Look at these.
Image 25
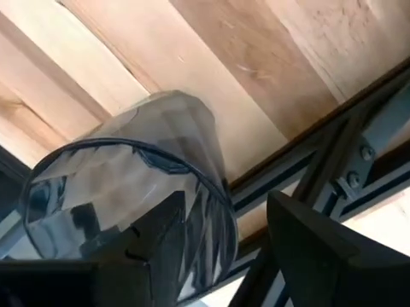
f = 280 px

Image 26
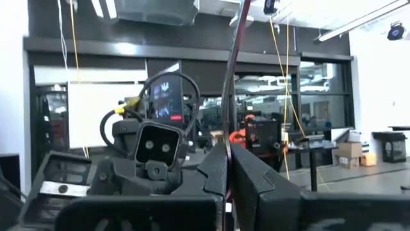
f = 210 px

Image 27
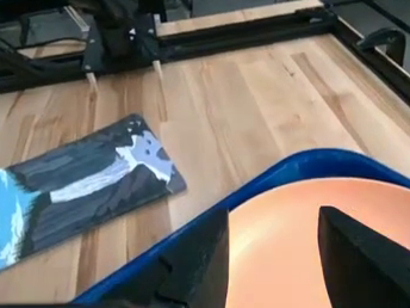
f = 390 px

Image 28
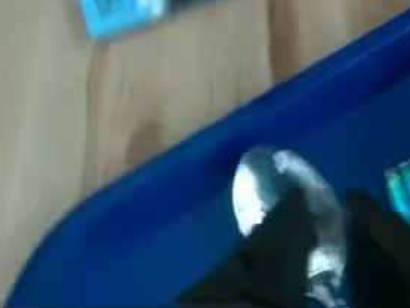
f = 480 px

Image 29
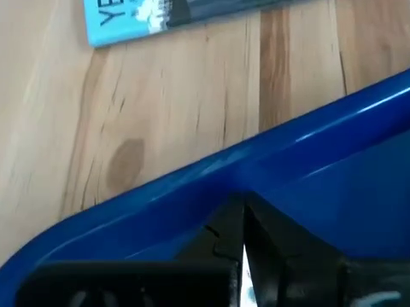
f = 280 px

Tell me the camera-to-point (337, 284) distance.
37 millimeters
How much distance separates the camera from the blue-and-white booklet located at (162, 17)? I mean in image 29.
164 millimeters
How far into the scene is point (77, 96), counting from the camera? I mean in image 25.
218 millimeters
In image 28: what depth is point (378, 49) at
210 millimeters
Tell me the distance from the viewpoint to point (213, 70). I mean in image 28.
252 millimeters
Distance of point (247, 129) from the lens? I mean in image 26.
2419 millimeters
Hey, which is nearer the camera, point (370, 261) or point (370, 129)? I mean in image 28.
point (370, 261)
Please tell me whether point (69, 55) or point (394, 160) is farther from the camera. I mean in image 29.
point (69, 55)
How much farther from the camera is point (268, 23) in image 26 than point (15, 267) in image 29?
4140 millimeters
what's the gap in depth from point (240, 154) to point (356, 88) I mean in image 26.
4824 millimeters
